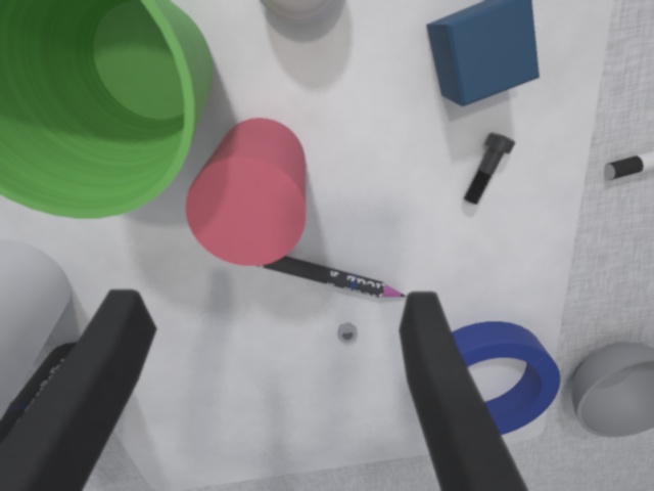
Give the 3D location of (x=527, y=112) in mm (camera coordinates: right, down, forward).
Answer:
(114, -76, 229)

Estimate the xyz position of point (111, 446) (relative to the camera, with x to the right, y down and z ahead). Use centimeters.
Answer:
(-18.8, 17.5, 35.2)

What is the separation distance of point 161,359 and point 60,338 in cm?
7.1

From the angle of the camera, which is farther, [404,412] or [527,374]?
[404,412]

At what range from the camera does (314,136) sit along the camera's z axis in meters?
0.230

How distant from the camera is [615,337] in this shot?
31.8 cm

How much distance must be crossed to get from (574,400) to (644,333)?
0.078 metres

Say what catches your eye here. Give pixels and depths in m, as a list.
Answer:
- cylinder [250, 194]: 0.166 m
- cup [97, 102]: 0.198 m
- cube [484, 49]: 0.178 m
- marker [332, 277]: 0.264 m
- nut [349, 336]: 0.298 m
- bolt [488, 165]: 0.230 m

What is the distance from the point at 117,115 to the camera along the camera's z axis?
20.4cm

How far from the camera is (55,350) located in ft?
0.931

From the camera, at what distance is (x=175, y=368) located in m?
0.310

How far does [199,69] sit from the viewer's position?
0.490ft

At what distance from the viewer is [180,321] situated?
0.947 ft

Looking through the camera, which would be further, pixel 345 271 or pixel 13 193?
pixel 345 271

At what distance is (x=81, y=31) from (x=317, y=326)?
221mm

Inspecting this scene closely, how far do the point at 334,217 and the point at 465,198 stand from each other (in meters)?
0.080

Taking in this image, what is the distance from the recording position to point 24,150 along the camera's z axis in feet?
0.498

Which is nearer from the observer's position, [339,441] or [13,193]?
[13,193]
